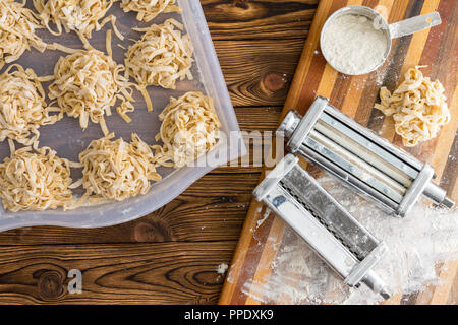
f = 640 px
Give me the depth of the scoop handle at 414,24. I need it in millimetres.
833 millimetres
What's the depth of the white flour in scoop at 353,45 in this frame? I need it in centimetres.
81.6 centimetres
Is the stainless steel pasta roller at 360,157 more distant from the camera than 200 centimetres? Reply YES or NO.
NO
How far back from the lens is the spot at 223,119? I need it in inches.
32.4 inches
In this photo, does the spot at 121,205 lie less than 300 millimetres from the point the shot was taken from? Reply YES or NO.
NO
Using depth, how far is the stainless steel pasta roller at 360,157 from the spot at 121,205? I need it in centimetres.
31.2 centimetres
